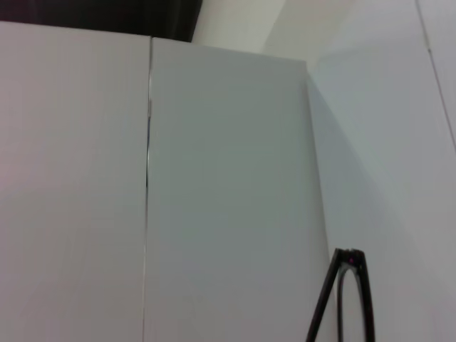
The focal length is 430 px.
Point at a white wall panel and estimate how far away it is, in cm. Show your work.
Location: (214, 178)
Opposite edges: (148, 190), (320, 194)
Apparent size = sqrt((320 - 148)^2 + (194 - 190)^2) = 172 px
Real size ≈ 36.3 cm
Distance = focal length * real size / apparent size = 430 * 36.3 / 172 = 90.7 cm
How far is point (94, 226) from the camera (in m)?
0.767
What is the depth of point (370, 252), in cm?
76.0
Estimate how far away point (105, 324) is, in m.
0.735
